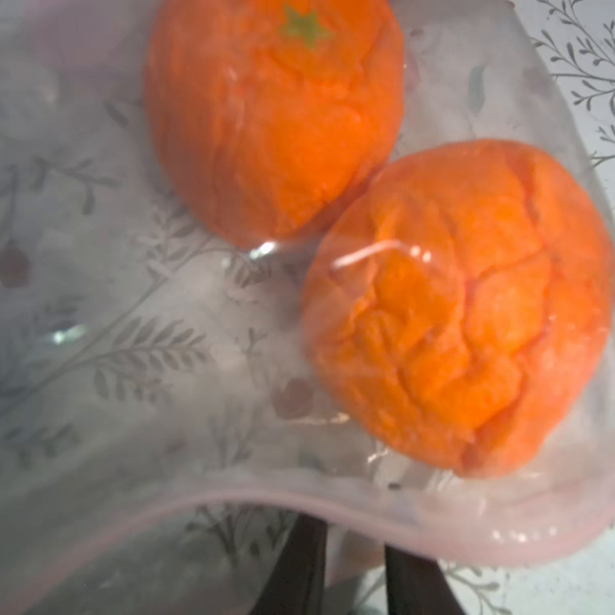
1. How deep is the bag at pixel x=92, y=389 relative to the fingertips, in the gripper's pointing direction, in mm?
8 mm from the fingertips.
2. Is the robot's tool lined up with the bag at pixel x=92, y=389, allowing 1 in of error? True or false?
false
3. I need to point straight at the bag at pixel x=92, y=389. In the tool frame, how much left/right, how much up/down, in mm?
Move 68 mm left and 30 mm up.
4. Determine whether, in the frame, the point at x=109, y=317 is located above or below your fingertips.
The point at x=109, y=317 appears above the fingertips in the frame.
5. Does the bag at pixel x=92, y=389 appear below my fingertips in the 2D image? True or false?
False.
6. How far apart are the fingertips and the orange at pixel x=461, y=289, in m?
approx 0.062 m
